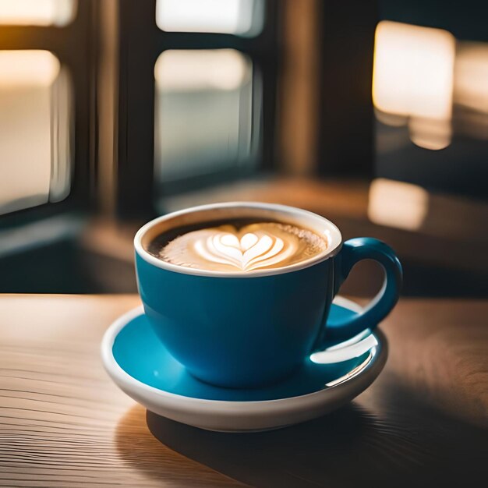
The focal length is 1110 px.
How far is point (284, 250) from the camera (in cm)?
55.5
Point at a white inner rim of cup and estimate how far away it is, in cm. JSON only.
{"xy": [231, 214], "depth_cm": 59.0}
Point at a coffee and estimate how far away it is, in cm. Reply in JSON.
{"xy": [238, 245], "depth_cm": 56.5}
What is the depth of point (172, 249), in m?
0.55
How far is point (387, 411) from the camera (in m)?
0.53
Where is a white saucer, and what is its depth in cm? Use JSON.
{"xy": [239, 404], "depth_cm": 48.9}
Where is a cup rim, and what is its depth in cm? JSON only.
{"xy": [240, 274], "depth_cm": 49.4}
